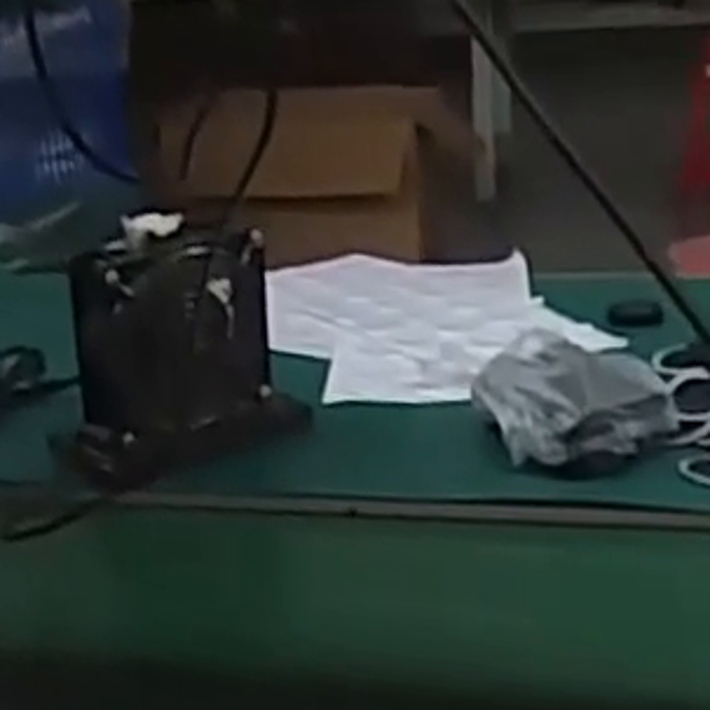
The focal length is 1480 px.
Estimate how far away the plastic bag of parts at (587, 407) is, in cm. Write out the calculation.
Edge pixels: (471, 401), (672, 402)
True size ≈ 12.3 cm
Size in the image = √((672 − 471)² + (402 − 401)²) = 201 px
Depth = focal length × true size / size in the image = 1480 × 12.3 / 201 = 90.6 cm
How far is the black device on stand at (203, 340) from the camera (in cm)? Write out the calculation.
Edge pixels: (184, 222), (184, 467)
True size ≈ 15.2 cm
Size in the image = 467 − 222 = 245 px
Depth = focal length × true size / size in the image = 1480 × 15.2 / 245 = 91.8 cm
